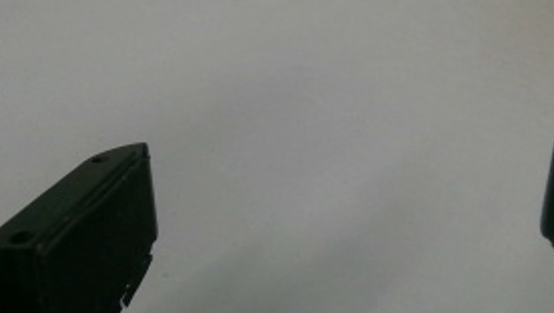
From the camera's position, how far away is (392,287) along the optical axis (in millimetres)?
130

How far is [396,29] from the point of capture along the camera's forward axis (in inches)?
7.88

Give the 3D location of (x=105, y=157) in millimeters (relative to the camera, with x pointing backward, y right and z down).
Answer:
(-87, -33, 0)

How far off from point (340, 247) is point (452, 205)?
0.140ft

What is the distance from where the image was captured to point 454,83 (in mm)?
180

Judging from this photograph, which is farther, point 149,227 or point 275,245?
point 275,245

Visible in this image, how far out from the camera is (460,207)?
0.479 ft

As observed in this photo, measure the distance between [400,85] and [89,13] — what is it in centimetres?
14.4

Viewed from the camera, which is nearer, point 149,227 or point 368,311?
point 149,227

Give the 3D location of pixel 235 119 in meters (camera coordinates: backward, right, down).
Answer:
(-0.167, -0.015, -0.014)

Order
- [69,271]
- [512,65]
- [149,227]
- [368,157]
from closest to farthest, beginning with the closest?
1. [69,271]
2. [149,227]
3. [368,157]
4. [512,65]

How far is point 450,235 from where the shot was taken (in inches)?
5.50

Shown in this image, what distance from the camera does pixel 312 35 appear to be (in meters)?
0.196

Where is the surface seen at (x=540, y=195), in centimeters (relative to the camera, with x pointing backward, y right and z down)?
(-14.9, 9.3, 1.4)

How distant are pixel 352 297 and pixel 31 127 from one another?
128mm

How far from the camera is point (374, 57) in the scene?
7.42 inches

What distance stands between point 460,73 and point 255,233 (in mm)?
114

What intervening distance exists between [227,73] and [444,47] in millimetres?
99

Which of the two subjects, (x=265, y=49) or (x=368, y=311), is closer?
(x=368, y=311)

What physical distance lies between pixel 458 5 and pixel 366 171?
11.8 centimetres

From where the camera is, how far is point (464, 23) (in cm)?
20.4

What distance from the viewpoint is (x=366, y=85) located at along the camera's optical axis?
0.179m

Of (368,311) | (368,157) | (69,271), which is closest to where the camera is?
(69,271)
